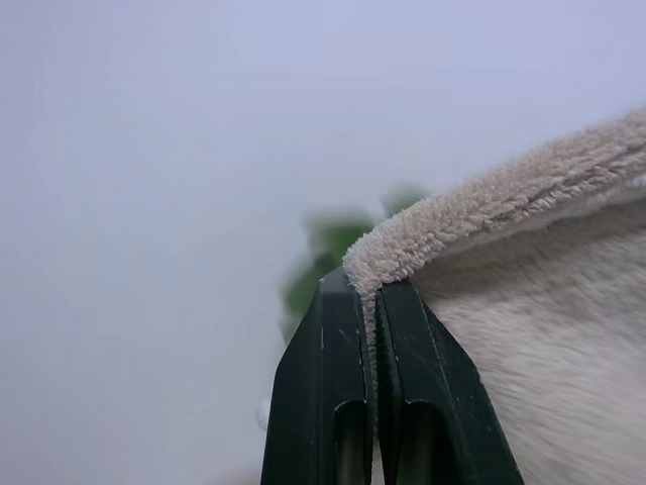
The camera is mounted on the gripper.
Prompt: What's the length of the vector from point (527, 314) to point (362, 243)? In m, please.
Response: 0.047

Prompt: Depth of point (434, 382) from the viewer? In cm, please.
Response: 6.5

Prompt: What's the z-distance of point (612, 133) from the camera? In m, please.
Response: 0.075

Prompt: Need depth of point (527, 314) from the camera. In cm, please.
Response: 9.7

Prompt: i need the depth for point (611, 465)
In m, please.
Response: 0.085

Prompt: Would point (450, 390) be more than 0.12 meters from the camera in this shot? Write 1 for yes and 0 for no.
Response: 0

